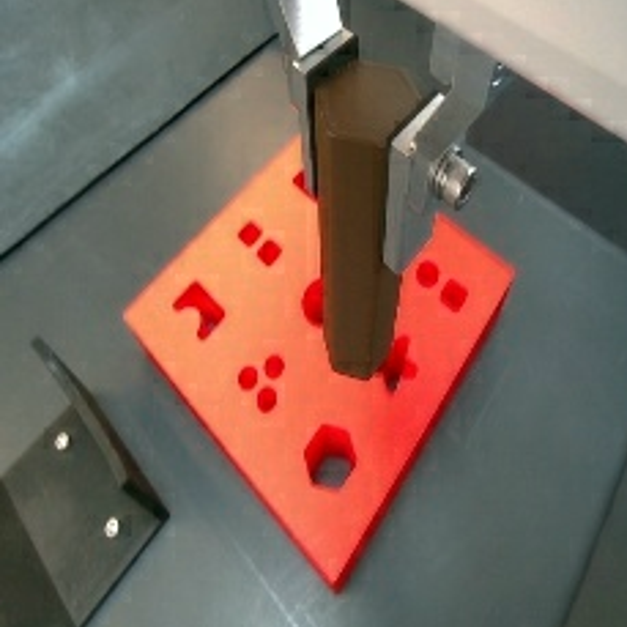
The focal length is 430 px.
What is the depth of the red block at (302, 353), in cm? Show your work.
Real size ≈ 23.5 cm
Edges: (163, 274), (432, 428)
Size in pixels = √((432 - 163)² + (428 - 274)²) = 310 px
Distance = focal length · real size / size in pixels = 430 · 23.5 / 310 = 32.6 cm
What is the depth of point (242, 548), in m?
0.312
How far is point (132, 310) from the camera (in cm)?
34.3
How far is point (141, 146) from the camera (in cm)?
49.4
